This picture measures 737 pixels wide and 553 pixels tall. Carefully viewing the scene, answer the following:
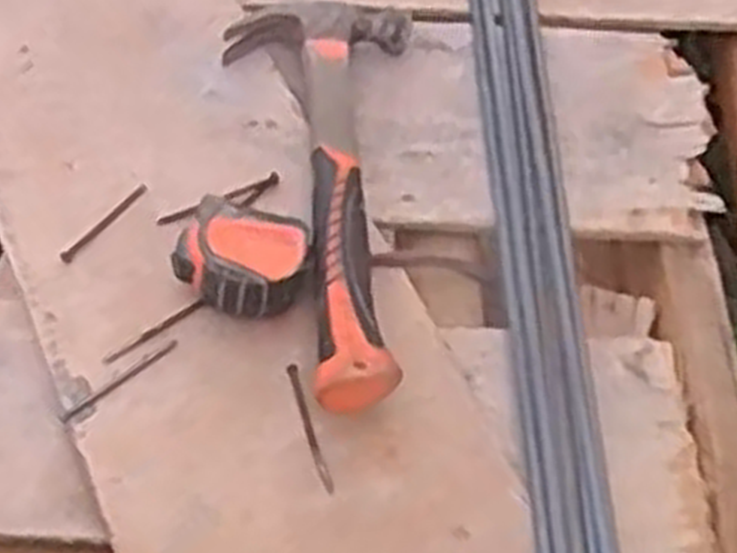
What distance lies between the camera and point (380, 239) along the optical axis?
682mm

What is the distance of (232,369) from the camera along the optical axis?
1.974 ft

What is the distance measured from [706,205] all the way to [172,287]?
338mm

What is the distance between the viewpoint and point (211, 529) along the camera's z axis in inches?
21.29

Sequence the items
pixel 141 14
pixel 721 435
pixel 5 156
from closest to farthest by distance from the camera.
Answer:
pixel 721 435 → pixel 5 156 → pixel 141 14

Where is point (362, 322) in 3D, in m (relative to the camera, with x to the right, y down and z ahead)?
(-0.003, 0.024, 0.587)

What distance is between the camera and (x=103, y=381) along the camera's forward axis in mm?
586

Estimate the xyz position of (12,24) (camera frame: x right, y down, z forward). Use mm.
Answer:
(-246, -175, 784)

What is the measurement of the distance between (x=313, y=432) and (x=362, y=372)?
0.044 metres

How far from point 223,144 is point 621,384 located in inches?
10.95

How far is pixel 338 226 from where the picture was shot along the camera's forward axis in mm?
637

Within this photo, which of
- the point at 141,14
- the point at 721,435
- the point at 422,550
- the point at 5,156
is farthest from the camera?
the point at 141,14

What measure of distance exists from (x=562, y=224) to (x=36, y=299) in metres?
0.317

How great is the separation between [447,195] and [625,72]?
18.5 centimetres

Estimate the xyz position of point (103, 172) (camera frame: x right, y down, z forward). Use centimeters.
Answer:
(-16.1, -6.3, 68.8)

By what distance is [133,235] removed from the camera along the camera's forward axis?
0.653 m

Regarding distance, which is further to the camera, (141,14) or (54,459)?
(141,14)

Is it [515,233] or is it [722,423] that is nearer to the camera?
[722,423]

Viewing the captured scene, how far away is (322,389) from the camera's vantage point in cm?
56.0

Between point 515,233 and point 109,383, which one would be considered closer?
point 109,383

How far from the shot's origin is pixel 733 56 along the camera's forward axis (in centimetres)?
85.1

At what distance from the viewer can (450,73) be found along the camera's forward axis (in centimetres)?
80.3

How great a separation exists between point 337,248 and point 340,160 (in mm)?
77
